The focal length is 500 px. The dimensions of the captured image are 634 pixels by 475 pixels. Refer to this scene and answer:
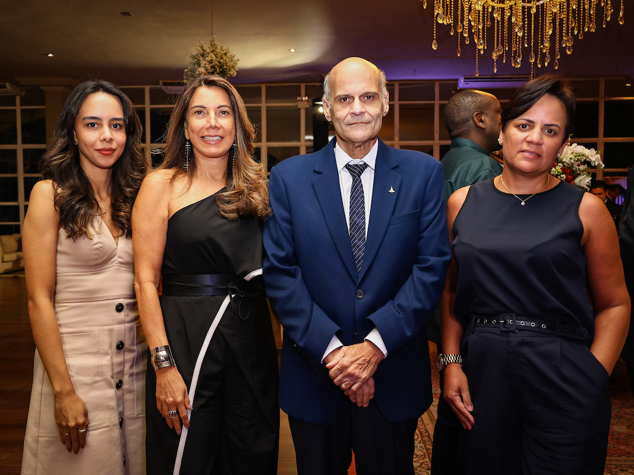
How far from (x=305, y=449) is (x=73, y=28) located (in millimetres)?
8798

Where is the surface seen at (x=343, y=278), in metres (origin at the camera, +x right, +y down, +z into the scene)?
(0.08, 0.13, 1.57)

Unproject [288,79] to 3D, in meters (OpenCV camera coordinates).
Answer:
(-0.71, -3.93, 12.37)

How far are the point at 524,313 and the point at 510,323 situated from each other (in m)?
0.06

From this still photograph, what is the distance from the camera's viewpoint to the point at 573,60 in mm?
10798

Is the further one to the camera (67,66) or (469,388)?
(67,66)

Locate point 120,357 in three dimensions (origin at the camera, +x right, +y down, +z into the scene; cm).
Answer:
(-72, 44, 180)

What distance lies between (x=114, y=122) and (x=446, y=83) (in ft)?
39.8

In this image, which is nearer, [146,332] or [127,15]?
[146,332]

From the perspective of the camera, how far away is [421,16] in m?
8.06

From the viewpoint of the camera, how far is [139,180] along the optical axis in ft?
6.49

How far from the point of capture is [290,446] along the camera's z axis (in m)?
3.13

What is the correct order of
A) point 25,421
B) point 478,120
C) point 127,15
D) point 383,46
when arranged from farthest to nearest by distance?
point 383,46 > point 127,15 > point 25,421 > point 478,120

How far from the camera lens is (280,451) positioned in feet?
10.0

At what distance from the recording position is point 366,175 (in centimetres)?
171

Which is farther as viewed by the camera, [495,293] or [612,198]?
[612,198]

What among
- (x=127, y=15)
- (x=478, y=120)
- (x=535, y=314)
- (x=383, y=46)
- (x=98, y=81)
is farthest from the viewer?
(x=383, y=46)

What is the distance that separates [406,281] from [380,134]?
11921mm

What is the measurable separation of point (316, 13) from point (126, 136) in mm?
6576

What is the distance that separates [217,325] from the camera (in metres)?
1.68

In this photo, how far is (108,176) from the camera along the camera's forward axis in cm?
194

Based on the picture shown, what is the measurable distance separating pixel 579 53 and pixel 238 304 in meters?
11.1

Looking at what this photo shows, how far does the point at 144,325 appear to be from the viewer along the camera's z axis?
1668 mm
